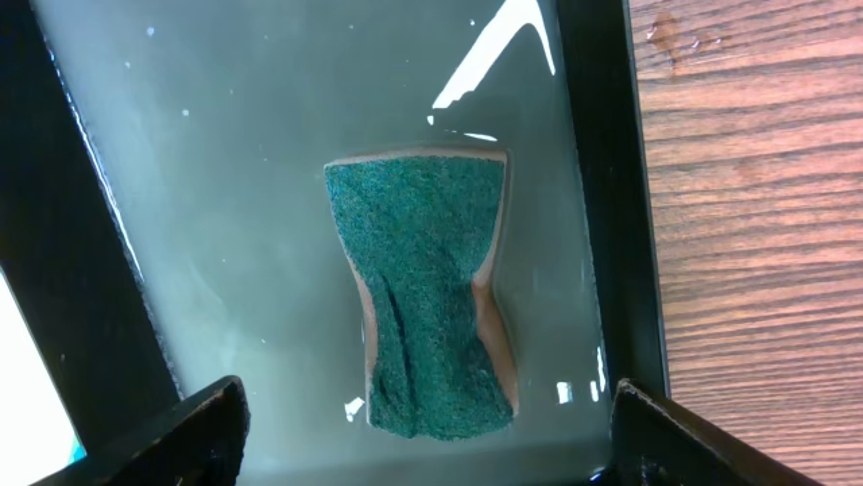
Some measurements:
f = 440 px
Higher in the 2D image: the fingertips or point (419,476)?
the fingertips

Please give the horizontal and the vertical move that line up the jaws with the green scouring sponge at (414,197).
0.4cm to the left, then 3.0cm up

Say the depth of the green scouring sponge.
12.5cm

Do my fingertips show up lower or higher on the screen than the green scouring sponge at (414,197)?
lower

